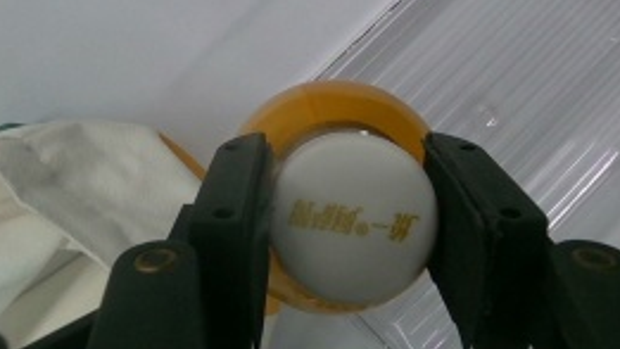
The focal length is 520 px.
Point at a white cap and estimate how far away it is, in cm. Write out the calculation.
Pixel: (355, 212)
Endpoints: (273, 209), (436, 225)
Size in pixels = √((436 - 273)² + (225 - 209)²) = 164 px
Actual size ≈ 2.9 cm
Depth = focal length × actual size / size in pixels = 520 × 2.9 / 164 = 9.2 cm
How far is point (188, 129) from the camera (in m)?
0.272
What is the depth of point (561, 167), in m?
0.292
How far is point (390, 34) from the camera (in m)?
0.281
